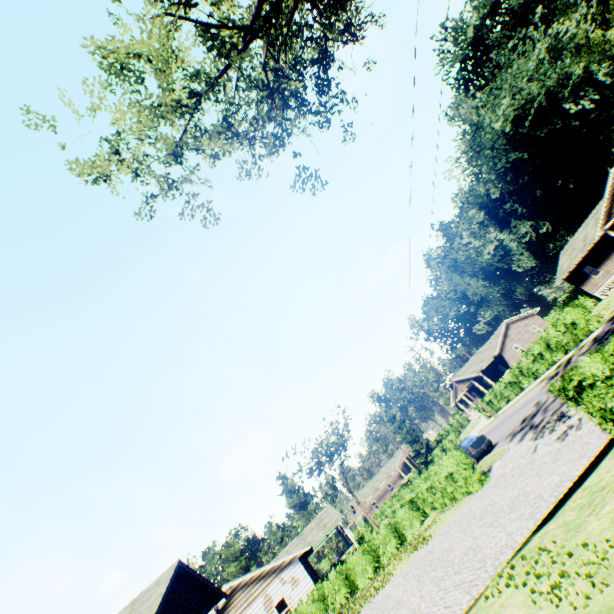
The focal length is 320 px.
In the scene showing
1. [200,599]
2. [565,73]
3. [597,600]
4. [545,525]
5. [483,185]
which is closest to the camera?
[597,600]

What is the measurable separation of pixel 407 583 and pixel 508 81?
179 feet

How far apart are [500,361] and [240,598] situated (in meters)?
42.4

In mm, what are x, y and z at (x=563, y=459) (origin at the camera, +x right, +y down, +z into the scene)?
(8287, 4917, 10395)

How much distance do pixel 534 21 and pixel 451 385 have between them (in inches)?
2154

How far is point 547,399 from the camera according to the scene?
66.3 feet

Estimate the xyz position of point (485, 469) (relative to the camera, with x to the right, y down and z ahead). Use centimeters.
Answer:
(1066, 969, 1921)

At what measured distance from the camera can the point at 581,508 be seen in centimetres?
726

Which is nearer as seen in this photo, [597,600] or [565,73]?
[597,600]

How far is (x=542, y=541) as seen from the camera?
7.18 meters

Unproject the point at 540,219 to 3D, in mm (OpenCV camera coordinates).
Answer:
(36244, -13618, 49668)

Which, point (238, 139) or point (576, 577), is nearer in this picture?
point (576, 577)

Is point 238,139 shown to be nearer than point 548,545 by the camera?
No

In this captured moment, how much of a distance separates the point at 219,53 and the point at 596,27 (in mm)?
54291

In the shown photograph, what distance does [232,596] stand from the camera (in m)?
23.7

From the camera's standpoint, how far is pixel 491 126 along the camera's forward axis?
43339 mm

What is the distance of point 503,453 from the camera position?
18.4m

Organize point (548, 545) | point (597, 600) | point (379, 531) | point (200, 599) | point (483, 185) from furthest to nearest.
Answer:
point (483, 185) > point (379, 531) > point (200, 599) > point (548, 545) > point (597, 600)

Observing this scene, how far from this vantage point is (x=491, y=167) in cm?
4981

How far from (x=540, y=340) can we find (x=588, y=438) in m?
22.1

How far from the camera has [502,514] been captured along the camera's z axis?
34.3 feet

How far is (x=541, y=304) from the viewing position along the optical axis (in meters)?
77.6

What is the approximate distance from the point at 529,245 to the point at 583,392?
51510mm
